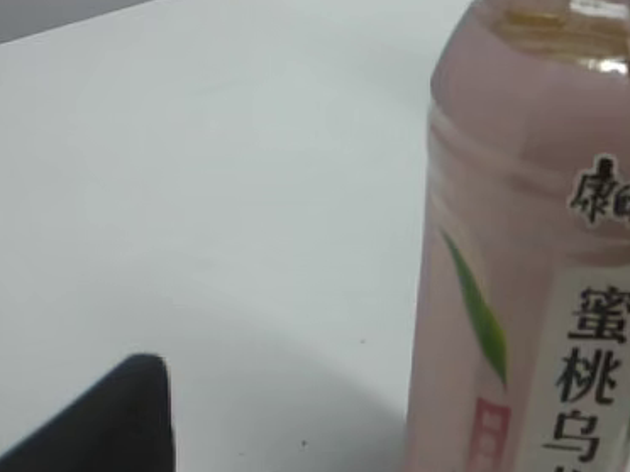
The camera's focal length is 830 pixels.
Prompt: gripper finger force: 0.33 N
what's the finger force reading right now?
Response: 0.33 N

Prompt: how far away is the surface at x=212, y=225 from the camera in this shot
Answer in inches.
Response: ~16 in.

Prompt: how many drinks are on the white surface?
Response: Just one

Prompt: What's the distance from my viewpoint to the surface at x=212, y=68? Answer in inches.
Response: ~22 in.

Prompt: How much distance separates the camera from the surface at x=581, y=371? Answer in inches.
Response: ~6 in.

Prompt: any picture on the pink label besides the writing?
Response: Yes, there's a slender green leaf printed on it.

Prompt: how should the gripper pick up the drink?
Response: Grip it around the sides with moderate force so the plastic doesn't get crushed, and keep it upright.

